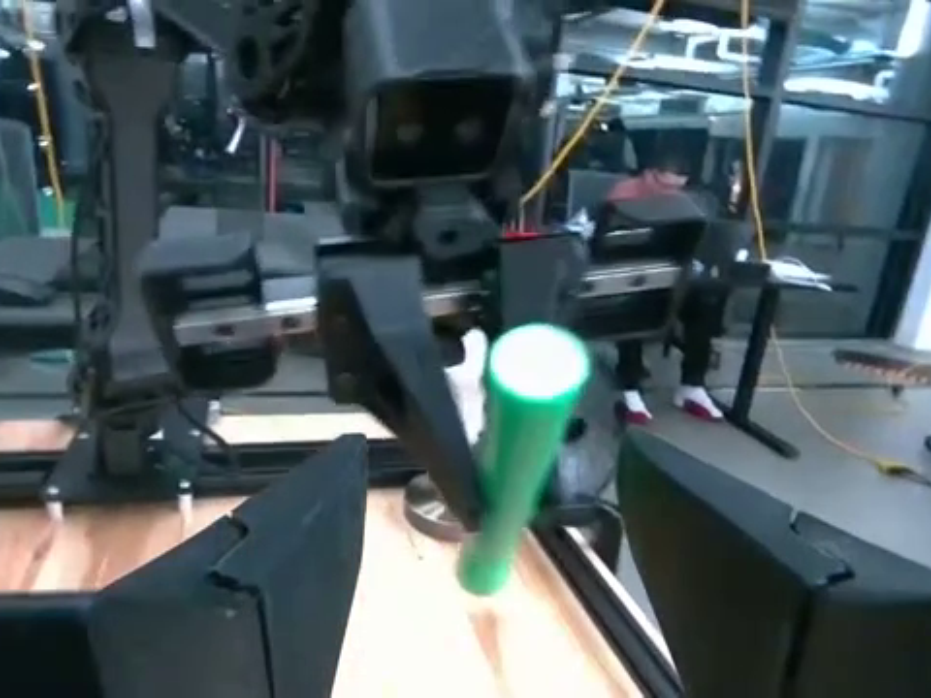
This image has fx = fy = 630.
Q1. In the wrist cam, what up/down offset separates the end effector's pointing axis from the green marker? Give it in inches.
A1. Up by 0.4 inches

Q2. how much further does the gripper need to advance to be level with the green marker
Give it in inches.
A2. About 0.7 inches

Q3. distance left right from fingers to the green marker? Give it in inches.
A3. Right by 0.3 inches

